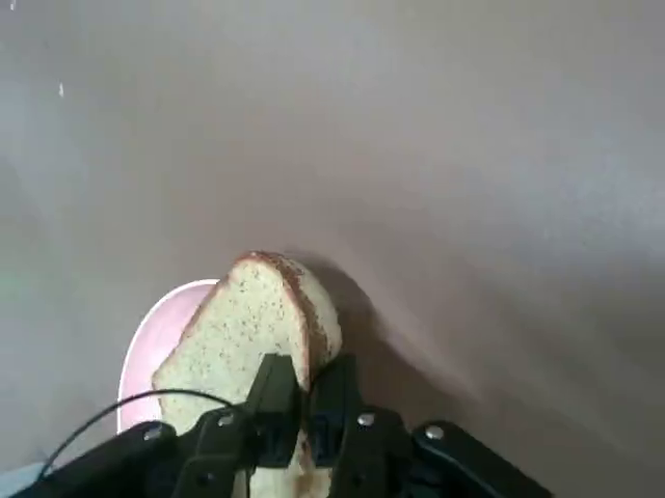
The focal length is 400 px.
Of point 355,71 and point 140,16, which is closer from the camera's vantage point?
point 355,71

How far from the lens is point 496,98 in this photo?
179mm

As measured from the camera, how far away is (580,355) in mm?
159

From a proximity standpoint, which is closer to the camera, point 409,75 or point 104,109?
point 409,75

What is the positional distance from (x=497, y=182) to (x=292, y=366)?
0.118 m

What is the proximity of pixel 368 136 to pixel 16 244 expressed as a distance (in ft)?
1.472

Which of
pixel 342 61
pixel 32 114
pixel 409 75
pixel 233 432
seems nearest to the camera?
pixel 233 432

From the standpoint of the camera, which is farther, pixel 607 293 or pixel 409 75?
pixel 409 75

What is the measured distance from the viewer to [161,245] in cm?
30.6

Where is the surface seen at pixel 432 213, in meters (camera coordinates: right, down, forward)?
(0.047, -0.019, 0.193)

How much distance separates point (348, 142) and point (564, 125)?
104mm

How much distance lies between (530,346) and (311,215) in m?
0.130

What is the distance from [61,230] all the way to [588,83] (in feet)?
1.443

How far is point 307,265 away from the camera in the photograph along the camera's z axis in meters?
0.232

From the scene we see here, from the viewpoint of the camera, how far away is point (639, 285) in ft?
0.491

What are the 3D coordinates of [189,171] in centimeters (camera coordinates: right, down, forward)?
(-10.6, -5.9, 29.0)

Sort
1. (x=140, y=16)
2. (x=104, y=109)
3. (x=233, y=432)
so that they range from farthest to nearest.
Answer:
(x=104, y=109)
(x=140, y=16)
(x=233, y=432)

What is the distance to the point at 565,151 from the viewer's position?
16.4cm

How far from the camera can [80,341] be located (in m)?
0.368

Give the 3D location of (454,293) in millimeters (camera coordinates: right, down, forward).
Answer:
(55, 19, 187)

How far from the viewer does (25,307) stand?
432mm

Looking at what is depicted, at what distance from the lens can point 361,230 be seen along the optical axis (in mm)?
214

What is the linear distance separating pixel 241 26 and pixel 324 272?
0.578ft
